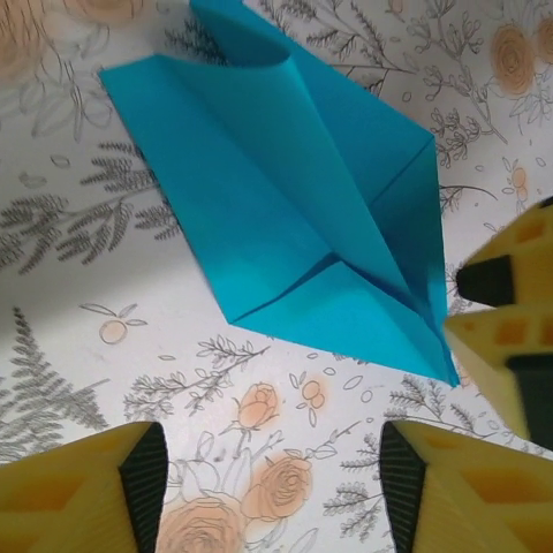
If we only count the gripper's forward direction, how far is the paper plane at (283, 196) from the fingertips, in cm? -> 10.9
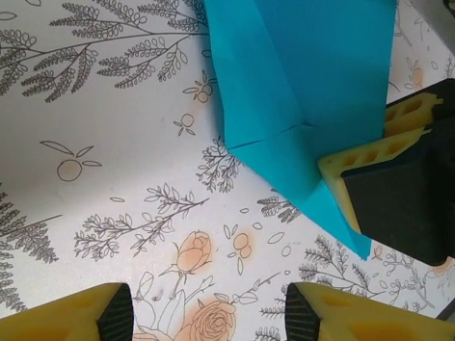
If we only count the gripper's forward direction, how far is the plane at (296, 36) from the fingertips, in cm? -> 10.7
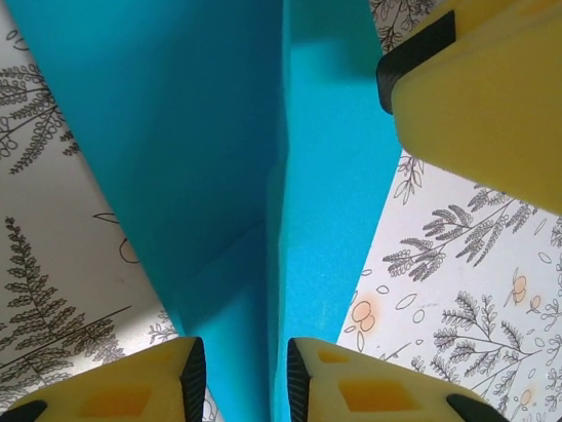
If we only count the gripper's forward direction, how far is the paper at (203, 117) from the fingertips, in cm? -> 3.8
